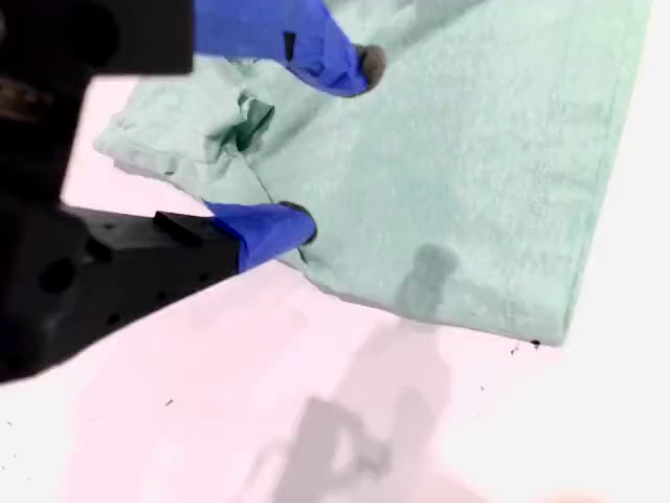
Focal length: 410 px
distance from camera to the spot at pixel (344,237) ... 15.8cm.
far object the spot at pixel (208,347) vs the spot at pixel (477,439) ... The spot at pixel (208,347).
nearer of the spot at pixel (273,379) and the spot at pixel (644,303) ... The spot at pixel (644,303).
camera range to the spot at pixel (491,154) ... 13.4cm.
